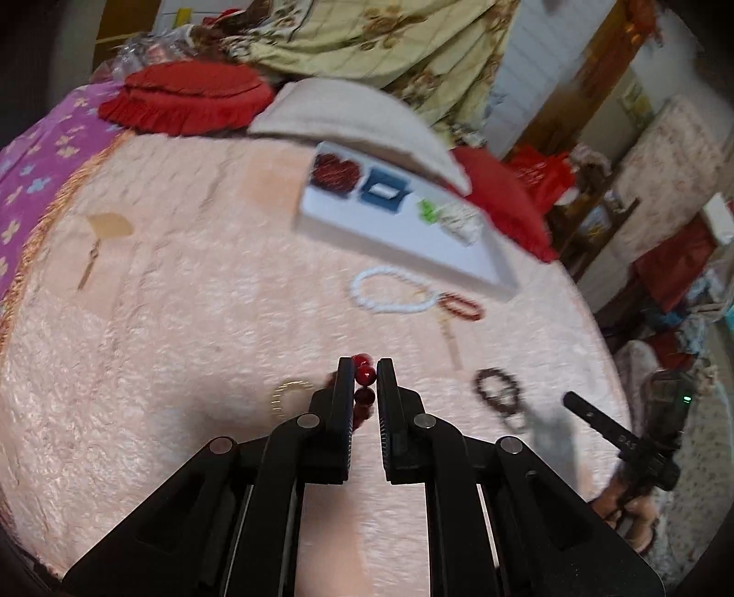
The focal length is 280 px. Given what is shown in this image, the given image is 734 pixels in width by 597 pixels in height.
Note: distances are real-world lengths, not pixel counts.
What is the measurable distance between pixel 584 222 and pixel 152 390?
155.1cm

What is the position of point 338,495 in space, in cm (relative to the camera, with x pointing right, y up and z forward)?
(-1.8, -14.1, 16.8)

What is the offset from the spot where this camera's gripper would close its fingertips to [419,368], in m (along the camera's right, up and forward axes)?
(0.056, -0.032, 0.139)

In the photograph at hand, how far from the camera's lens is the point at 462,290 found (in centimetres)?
38.0

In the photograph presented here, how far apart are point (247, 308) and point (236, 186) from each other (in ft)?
0.592

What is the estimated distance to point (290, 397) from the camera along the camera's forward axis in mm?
200

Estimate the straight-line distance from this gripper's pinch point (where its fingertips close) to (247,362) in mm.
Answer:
114

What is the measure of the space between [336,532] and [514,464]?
0.166 meters

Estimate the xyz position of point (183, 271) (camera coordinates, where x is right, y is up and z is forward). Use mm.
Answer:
(-161, 26, 217)

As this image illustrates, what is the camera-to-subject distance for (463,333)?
32.7 cm

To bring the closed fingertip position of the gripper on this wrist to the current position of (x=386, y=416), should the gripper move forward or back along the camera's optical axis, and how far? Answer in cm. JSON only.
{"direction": "back", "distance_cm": 5.0}

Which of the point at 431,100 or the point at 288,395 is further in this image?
the point at 431,100

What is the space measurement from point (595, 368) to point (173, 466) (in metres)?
0.735

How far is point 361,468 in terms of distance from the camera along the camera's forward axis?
0.188m

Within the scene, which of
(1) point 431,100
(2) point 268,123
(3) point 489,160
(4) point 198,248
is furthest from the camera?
(1) point 431,100

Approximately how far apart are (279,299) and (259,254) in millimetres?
56

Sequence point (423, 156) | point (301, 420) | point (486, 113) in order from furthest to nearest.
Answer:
point (486, 113) > point (423, 156) > point (301, 420)

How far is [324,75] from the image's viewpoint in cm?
64.0

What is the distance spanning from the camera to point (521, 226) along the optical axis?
1.946 feet

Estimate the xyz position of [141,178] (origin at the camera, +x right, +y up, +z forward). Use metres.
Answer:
(-0.279, 0.153, 0.250)

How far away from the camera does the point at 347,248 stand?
0.321 metres

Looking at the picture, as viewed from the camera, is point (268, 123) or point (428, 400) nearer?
point (428, 400)

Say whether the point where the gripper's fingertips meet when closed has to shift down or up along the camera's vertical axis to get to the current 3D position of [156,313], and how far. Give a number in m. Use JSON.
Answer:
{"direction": "up", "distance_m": 0.024}

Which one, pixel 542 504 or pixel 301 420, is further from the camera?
pixel 301 420

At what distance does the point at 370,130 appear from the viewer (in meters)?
0.433

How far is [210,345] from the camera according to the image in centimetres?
19.4

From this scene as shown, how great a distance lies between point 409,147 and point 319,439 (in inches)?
20.00
